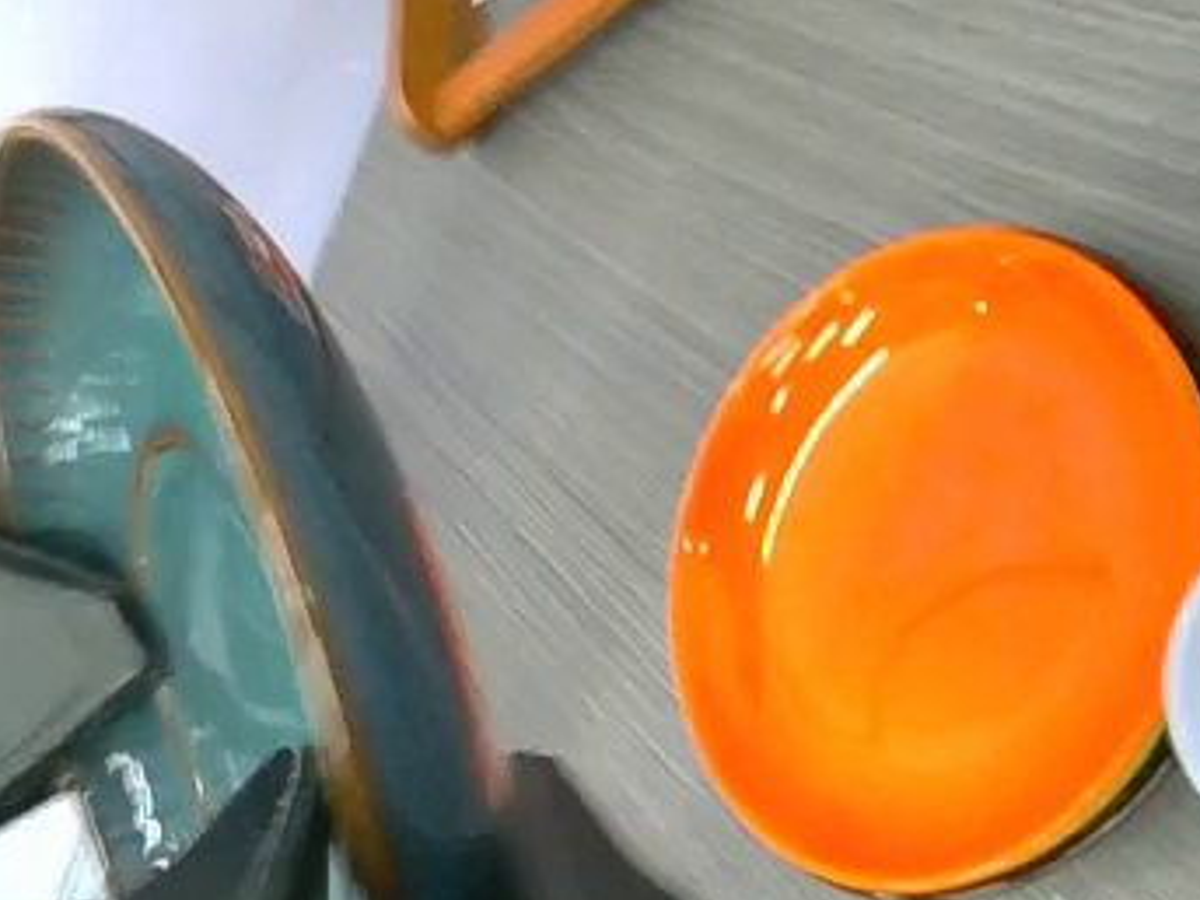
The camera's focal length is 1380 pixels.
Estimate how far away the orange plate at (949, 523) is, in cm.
30.7
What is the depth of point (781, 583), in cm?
36.5
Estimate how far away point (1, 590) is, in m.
0.21
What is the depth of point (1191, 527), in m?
0.26
